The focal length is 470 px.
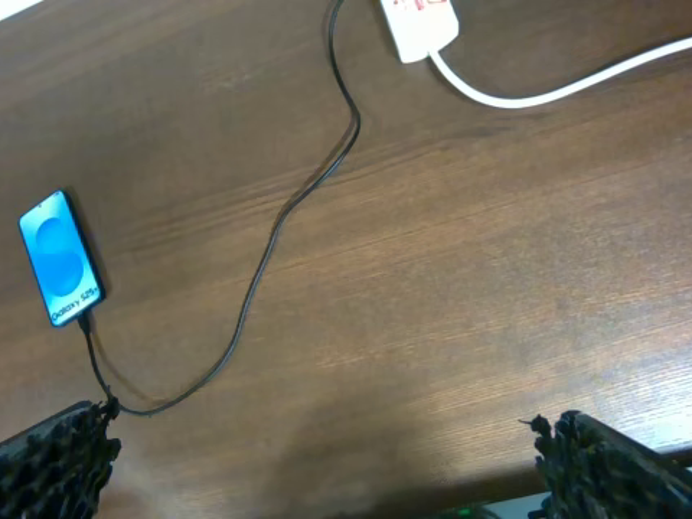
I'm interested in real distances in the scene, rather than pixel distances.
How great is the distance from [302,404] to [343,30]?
41.5 centimetres

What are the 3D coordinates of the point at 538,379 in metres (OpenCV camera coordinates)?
(0.171, 0.107, 0.420)

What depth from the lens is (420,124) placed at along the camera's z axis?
492mm

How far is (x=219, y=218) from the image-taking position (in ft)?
1.706

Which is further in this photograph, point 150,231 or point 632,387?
point 150,231

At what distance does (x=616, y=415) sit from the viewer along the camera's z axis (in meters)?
0.401

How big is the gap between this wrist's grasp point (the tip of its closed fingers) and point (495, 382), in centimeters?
36.6

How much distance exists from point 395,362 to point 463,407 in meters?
0.072

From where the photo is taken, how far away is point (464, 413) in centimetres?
42.5

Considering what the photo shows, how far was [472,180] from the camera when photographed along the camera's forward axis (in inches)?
18.42

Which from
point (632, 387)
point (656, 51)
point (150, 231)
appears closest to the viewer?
point (632, 387)

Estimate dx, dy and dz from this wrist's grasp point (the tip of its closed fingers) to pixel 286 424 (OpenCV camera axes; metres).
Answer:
(-0.056, 0.127, 0.361)

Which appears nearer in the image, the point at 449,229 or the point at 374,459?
the point at 374,459

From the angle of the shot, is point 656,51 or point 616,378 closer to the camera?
point 616,378

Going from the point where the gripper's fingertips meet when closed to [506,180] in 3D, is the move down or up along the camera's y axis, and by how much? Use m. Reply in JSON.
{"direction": "up", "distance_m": 0.111}

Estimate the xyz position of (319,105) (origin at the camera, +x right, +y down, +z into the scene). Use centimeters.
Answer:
(-3.0, -17.2, 52.3)

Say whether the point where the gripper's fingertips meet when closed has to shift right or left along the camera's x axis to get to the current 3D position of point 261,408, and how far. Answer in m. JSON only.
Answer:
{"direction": "left", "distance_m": 0.081}

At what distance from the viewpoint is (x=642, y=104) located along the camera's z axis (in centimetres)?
44.7

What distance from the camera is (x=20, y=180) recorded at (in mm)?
599

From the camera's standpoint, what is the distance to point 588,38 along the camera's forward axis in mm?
472

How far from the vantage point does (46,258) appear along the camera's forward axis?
554mm

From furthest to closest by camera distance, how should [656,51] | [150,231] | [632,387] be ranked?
[150,231] → [656,51] → [632,387]

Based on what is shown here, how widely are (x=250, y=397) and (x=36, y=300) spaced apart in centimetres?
30.3

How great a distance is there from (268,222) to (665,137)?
39.2 centimetres

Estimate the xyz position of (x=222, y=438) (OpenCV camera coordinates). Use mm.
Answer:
(-124, 180, 467)

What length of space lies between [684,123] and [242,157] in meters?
0.439

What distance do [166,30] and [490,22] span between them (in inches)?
15.84
